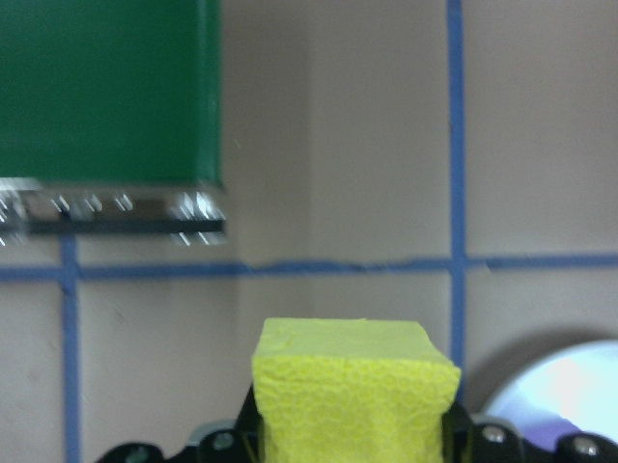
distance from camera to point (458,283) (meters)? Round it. Somewhere near 0.31 m.
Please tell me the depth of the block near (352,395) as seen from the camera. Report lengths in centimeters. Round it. About 12 cm.
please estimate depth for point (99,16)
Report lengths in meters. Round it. 0.26 m or so.
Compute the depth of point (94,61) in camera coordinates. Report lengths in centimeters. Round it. Estimated at 26 cm.
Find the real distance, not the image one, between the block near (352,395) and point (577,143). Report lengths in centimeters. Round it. 28 cm
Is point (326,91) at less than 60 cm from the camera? Yes.
